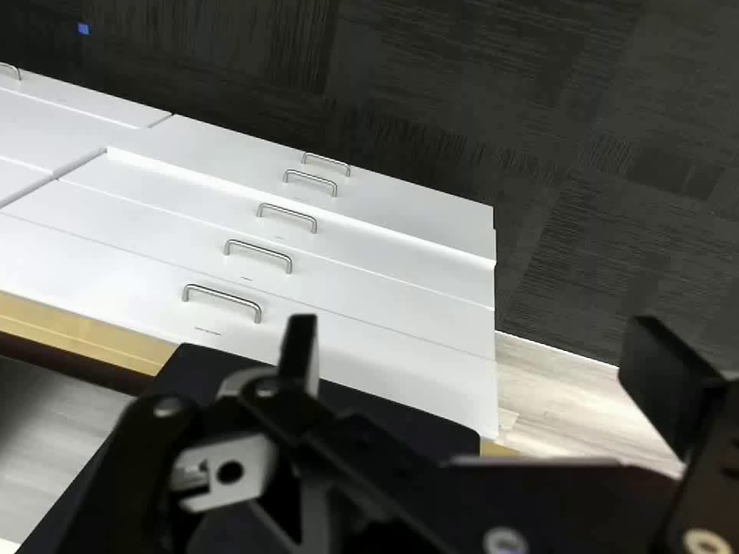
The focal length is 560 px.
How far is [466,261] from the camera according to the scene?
1.047 m

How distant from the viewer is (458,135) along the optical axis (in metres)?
1.346

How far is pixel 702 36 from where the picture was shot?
1.155 meters

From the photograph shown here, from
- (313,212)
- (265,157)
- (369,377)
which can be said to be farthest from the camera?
(265,157)

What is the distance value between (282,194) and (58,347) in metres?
0.526

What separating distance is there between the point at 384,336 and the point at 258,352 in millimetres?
184

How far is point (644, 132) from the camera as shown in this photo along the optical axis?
4.170ft

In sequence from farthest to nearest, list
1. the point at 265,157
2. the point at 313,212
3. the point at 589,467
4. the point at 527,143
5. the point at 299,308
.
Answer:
the point at 527,143 → the point at 265,157 → the point at 313,212 → the point at 299,308 → the point at 589,467

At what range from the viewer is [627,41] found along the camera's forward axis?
46.52 inches

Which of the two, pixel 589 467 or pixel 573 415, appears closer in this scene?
pixel 589 467

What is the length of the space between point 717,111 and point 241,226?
40.83 inches

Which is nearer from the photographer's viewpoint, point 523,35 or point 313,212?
point 313,212

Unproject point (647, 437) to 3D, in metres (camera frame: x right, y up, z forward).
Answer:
(0.840, -0.487, 1.717)

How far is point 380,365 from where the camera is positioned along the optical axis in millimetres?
740

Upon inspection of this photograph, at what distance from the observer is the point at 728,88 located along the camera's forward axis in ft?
3.923

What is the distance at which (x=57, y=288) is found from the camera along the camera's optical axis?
0.719 m

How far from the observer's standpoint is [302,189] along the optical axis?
1121mm

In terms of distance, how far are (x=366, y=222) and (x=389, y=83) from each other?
42.9 cm

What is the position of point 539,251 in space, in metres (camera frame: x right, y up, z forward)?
(0.437, 0.066, 1.459)

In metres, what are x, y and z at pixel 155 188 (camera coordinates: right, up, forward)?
(-0.379, 0.156, 0.998)

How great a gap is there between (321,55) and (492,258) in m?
0.637

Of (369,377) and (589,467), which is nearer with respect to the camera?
(589,467)

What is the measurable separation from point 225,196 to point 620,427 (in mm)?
1371
